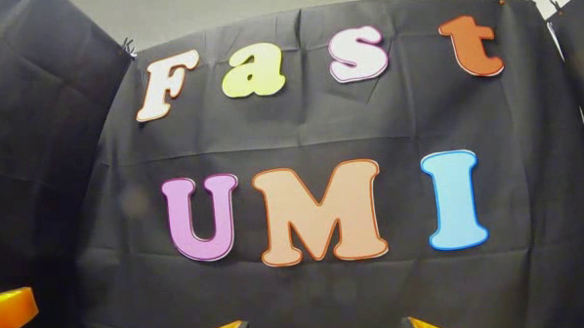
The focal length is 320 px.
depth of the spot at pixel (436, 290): 27.3 inches
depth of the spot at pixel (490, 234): 27.4 inches
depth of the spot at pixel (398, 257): 29.7 inches
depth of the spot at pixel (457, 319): 25.4 inches
